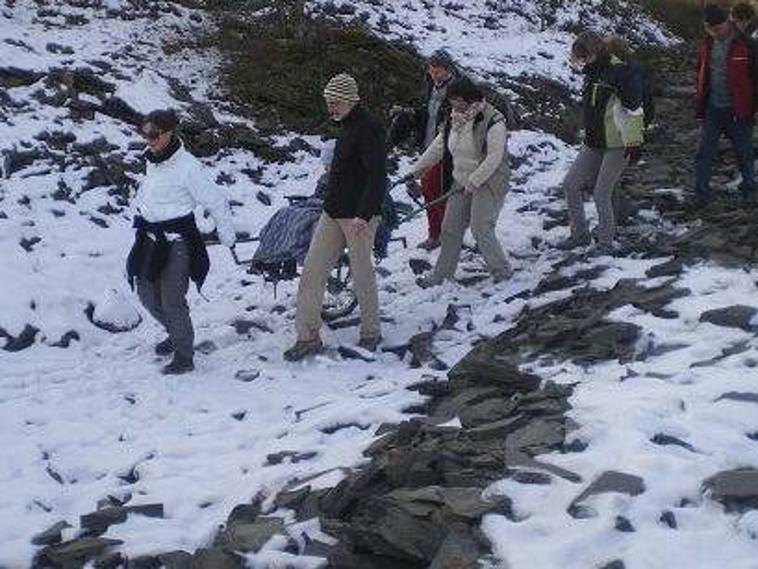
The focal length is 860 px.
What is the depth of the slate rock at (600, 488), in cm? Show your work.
Opposite edges: (567, 509), (643, 479)
True span ≈ 36.2 cm
Apparent span = √((643 − 567)² + (509 − 479)²) = 82 px
Depth = focal length × true span / apparent span = 860 × 36.2 / 82 = 379.7 cm
